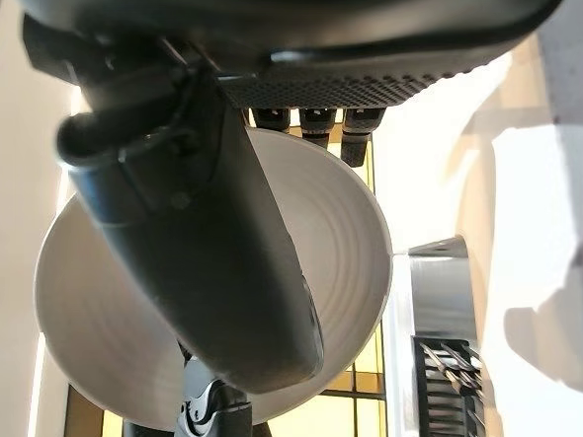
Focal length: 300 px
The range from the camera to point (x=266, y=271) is 6.4 cm.
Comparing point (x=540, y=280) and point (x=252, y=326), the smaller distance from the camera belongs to point (x=252, y=326).
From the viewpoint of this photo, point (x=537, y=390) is 13.4 cm away.
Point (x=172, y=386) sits 15.9 cm from the camera.
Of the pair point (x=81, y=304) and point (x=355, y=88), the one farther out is point (x=81, y=304).
